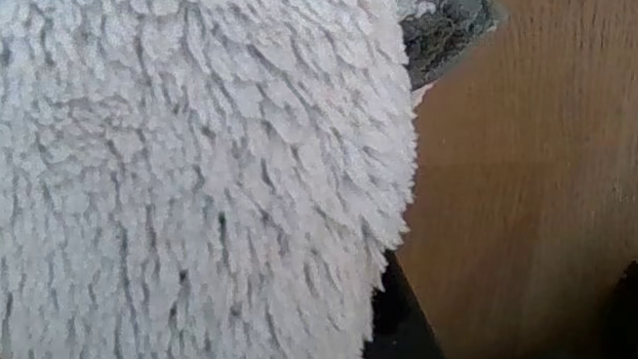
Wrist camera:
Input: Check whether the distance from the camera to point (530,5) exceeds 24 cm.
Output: Yes.
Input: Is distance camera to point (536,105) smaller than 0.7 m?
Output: Yes.
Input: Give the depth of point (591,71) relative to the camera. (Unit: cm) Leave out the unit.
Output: 48.4
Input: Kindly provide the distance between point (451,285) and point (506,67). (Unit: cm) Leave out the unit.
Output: 17.0
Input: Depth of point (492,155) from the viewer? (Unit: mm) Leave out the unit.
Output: 500
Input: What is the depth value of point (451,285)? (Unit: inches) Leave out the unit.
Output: 21.2
